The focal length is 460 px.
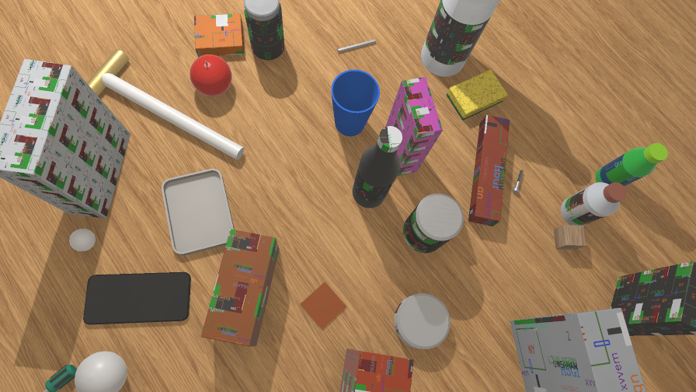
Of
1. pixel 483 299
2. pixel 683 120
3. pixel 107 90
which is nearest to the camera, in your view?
pixel 483 299

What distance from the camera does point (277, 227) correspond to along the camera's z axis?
784 mm

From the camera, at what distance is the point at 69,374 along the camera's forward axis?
26.54 inches

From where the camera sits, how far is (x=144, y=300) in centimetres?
72.5

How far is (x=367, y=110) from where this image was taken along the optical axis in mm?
737

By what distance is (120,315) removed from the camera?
2.347 ft

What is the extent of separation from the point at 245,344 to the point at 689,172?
86.2 cm

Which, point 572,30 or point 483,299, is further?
point 572,30

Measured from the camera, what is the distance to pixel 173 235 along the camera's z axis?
76.4 centimetres

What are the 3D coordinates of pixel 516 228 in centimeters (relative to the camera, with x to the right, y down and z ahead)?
(29.7, 5.7, 81.7)

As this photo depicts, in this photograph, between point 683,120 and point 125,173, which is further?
point 683,120

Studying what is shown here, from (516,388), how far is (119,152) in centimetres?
75.8

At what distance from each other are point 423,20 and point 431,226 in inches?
18.46

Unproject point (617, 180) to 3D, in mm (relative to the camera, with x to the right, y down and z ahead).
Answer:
(472, -27, 811)

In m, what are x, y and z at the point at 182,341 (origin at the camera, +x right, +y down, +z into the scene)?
(-0.257, 0.226, 0.719)

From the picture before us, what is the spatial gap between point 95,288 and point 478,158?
67.4 cm

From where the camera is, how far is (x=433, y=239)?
27.25 inches

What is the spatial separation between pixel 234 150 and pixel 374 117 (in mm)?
260

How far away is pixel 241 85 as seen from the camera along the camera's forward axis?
0.859 m

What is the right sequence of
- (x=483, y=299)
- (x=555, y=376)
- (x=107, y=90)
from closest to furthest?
(x=555, y=376) < (x=483, y=299) < (x=107, y=90)

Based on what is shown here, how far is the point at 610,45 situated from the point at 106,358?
3.529ft

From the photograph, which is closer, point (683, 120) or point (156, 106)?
point (156, 106)

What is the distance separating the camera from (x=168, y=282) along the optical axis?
0.736 m
